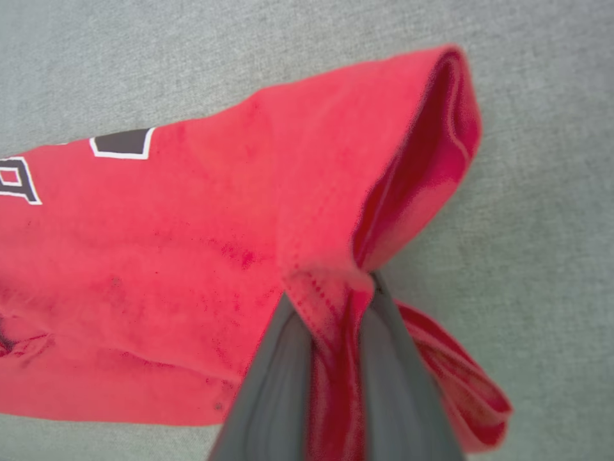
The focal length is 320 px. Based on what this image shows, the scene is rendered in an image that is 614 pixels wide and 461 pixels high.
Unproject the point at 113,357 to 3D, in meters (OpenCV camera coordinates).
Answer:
(-0.099, 0.065, 0.165)

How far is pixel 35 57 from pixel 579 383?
33.7 centimetres

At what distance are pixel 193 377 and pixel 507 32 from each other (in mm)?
194

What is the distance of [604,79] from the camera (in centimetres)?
9.5

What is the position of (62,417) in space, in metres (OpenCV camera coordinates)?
(-0.141, 0.107, 0.184)

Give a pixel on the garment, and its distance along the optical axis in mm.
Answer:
[180,255], 149 mm

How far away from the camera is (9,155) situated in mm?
206

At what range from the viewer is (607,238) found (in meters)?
0.094

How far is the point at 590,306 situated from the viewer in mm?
95

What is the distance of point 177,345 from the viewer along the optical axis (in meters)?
0.145

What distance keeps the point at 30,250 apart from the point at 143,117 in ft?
0.345

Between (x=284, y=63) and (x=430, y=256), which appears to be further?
(x=284, y=63)

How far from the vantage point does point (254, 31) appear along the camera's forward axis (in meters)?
0.143

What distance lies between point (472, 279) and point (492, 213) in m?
0.025

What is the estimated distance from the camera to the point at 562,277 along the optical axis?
9.8 centimetres

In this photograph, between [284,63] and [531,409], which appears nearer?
[531,409]

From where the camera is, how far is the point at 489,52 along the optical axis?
10.8cm

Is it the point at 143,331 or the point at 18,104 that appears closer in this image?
the point at 143,331
